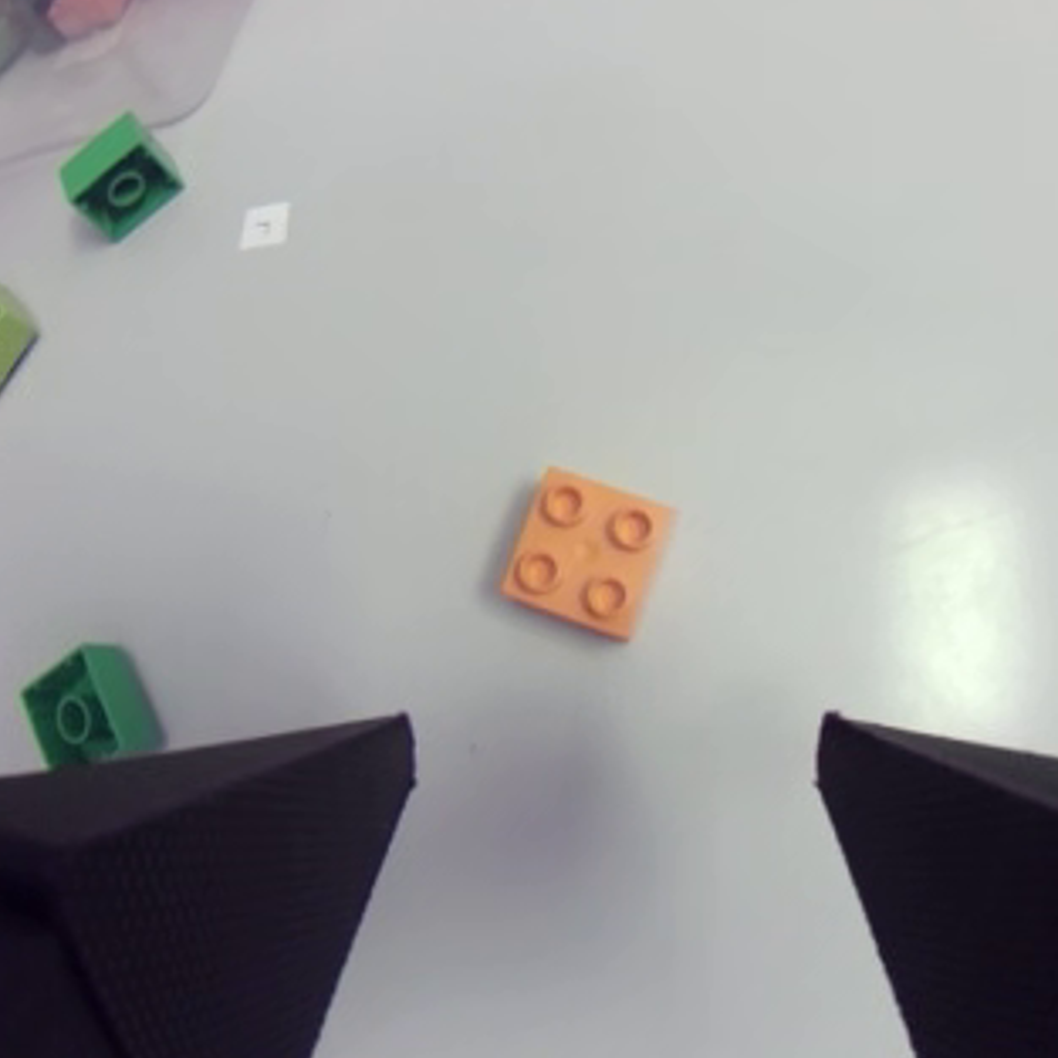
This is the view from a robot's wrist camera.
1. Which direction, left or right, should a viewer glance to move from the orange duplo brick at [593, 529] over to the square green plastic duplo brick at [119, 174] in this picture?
left
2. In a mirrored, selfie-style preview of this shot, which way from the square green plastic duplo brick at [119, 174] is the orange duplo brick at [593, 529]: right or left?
left
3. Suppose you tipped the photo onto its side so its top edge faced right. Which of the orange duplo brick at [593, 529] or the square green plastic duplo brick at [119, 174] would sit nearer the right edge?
the square green plastic duplo brick
